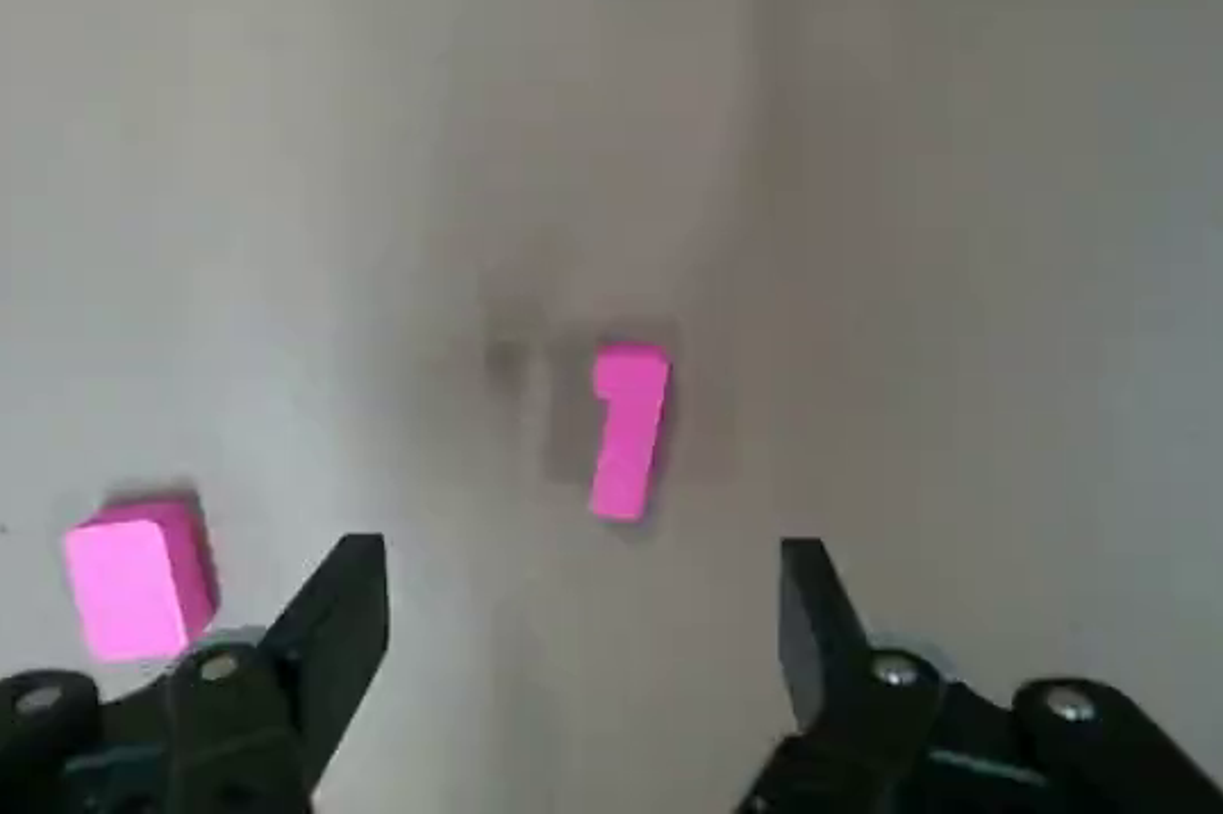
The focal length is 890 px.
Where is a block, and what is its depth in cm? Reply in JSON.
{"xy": [135, 580], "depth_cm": 19.7}
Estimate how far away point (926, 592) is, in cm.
20.4
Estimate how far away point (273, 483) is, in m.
0.205
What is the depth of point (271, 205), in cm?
19.5
